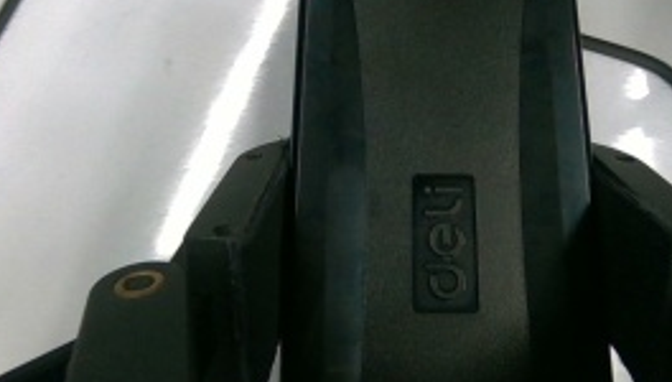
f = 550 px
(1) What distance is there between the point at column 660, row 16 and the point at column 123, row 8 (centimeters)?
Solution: Approximately 12.7 cm.
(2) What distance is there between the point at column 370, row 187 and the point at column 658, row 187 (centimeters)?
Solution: Approximately 4.0 cm.
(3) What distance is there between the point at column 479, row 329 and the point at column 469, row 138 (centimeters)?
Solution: Approximately 2.7 cm.
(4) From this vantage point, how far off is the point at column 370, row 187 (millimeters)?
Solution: 80 mm, roughly.
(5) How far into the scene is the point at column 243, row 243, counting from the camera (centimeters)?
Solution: The point at column 243, row 243 sits about 6.6 cm away.
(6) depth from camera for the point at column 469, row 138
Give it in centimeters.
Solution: It's 8.0 cm away.
